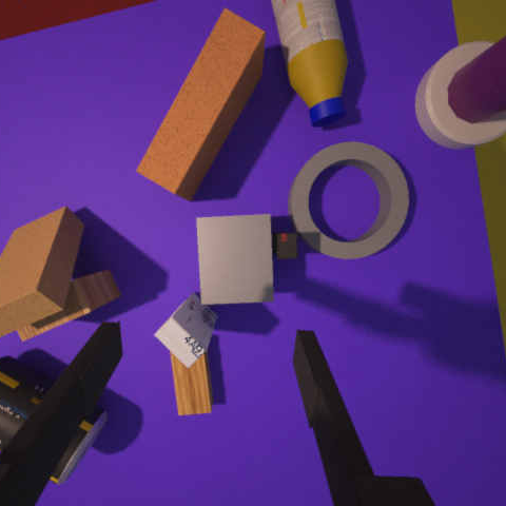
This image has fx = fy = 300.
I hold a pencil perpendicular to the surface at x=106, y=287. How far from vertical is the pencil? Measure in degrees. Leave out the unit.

90

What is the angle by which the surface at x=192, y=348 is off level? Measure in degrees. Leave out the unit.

1

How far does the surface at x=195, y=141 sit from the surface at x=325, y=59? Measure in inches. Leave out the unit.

4.9

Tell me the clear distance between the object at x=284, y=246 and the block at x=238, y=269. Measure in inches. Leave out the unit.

0.2

